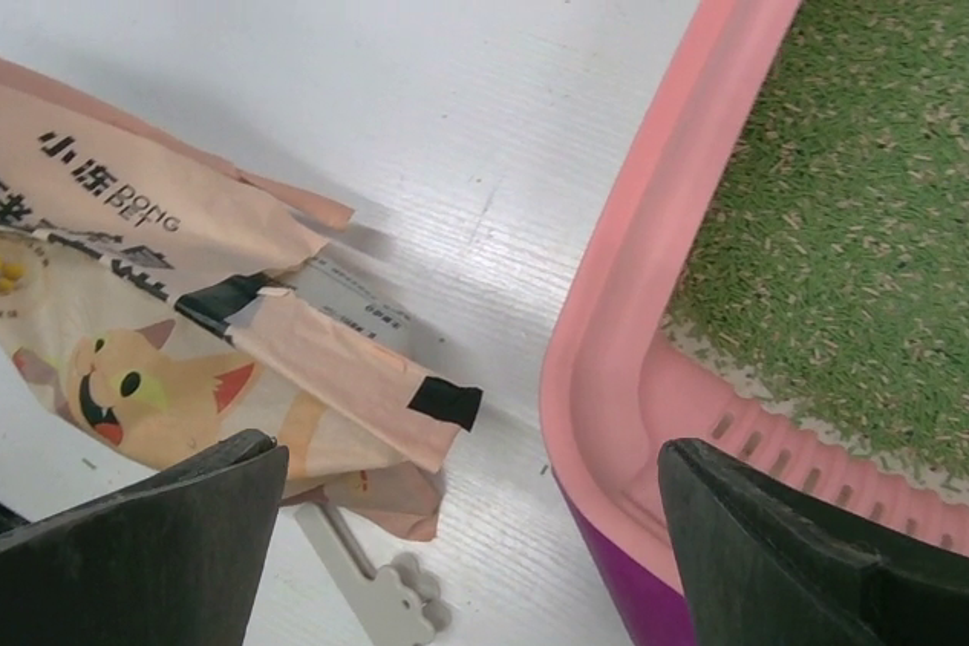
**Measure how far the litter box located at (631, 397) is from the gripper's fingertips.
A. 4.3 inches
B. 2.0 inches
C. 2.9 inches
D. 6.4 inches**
A

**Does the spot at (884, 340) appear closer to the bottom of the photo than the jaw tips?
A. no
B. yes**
A

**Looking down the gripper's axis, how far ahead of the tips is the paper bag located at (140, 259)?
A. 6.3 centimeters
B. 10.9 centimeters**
B

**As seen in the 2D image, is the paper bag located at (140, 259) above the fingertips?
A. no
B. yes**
B

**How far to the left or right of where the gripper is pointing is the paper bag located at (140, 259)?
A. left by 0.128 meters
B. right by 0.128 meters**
A

